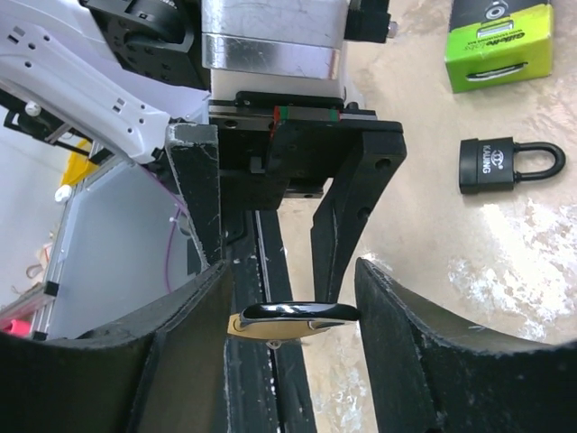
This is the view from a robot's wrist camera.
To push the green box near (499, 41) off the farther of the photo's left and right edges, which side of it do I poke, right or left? right
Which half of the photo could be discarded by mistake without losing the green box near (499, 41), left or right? left
